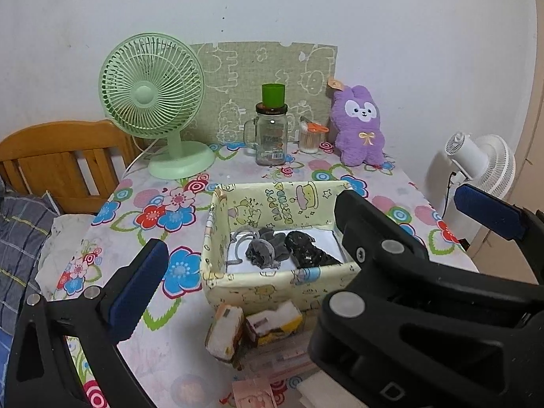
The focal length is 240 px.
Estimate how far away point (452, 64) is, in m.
0.586
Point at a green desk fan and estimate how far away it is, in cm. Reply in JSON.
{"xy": [152, 76], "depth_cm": 36.9}
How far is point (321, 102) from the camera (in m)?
0.653
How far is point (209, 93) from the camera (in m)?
0.621
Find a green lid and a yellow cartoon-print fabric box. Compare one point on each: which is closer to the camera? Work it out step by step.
Green lid: pixel (273, 92), depth ≈ 50.2 cm
Yellow cartoon-print fabric box: pixel (295, 205), depth ≈ 35.4 cm
Compare the depths: 35.4 < 50.2
Closer to the camera: yellow cartoon-print fabric box
